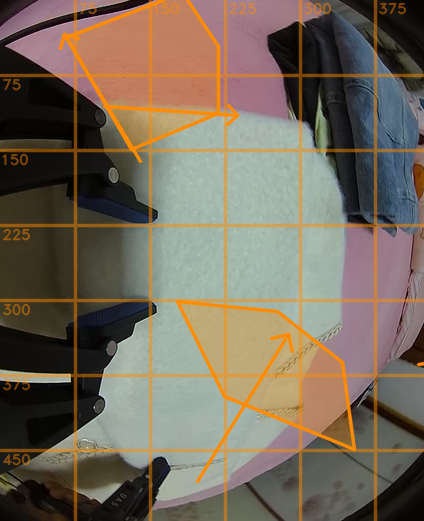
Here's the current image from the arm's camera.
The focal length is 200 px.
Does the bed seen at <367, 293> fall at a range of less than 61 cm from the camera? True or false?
True.
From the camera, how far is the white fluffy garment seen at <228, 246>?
13.1 cm.
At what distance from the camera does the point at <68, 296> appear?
10.2 cm.
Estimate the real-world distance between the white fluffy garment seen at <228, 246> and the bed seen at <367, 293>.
37.5 cm.
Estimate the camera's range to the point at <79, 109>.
4.7 cm.
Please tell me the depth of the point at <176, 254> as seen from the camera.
12.1 cm.
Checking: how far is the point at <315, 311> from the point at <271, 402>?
13.8 cm.
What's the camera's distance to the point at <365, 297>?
32.7 cm.
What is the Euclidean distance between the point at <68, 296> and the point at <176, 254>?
7.4 cm.
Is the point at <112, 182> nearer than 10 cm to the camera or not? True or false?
True.
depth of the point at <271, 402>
21.4 cm.
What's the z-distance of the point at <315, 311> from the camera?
19.5 cm.
